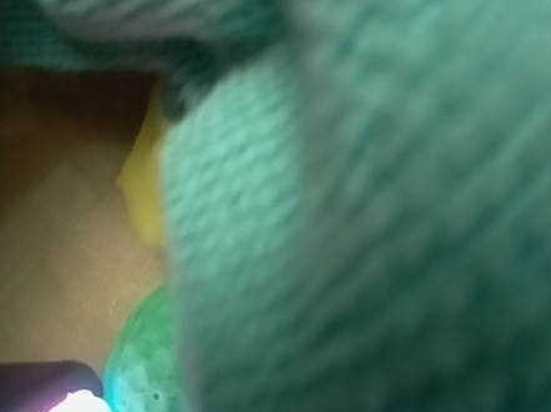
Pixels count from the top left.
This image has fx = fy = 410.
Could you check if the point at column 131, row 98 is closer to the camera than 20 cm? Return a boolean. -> true
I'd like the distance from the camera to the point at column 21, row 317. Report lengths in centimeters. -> 7.7
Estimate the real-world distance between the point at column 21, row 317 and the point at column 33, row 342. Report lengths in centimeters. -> 0.6
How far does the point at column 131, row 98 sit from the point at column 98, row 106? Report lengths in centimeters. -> 0.7
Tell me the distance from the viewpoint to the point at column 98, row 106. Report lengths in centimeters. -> 8.4
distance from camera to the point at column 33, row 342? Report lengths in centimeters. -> 7.7
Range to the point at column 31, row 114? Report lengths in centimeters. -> 7.9
